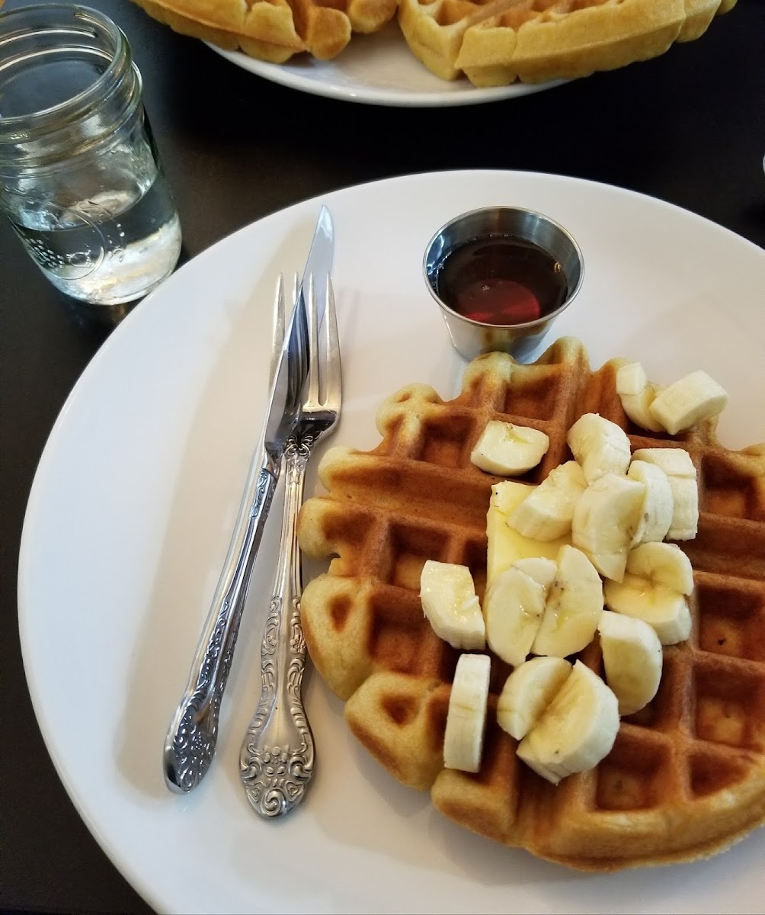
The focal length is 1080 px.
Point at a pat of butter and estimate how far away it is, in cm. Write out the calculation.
Pixel: (508, 535)
Endpoints: (504, 480), (517, 559)
Apparent size = √((517 − 504)² + (559 − 480)²) = 80 px
Actual size ≈ 2.6 cm
Distance from the camera = focal length × actual size ÷ apparent size = 1080 × 2.6 ÷ 80 = 35.1 cm
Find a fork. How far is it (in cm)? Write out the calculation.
Pixel: (283, 627)
Endpoints: (269, 814), (328, 276)
Apparent size = √((328 − 269)² + (814 − 276)²) = 541 px
Actual size ≈ 17.7 cm
Distance from the camera = focal length × actual size ÷ apparent size = 1080 × 17.7 ÷ 541 = 35.3 cm
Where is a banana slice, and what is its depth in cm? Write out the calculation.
Pixel: (573, 727)
Endpoints: (541, 775), (603, 681)
Apparent size = √((603 − 541)² + (775 − 681)²) = 113 px
Actual size ≈ 3.2 cm
Distance from the camera = focal length × actual size ÷ apparent size = 1080 × 3.2 ÷ 113 = 30.6 cm
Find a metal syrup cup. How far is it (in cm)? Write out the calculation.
Pixel: (507, 229)
Endpoints: (470, 358), (525, 210)
Apparent size = √((525 − 470)² + (358 − 210)²) = 158 px
Actual size ≈ 6.0 cm
Distance from the camera = focal length × actual size ÷ apparent size = 1080 × 6.0 ÷ 158 = 41.0 cm
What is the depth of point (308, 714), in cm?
35.2
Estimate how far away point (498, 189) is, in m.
0.457
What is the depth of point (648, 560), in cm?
33.6
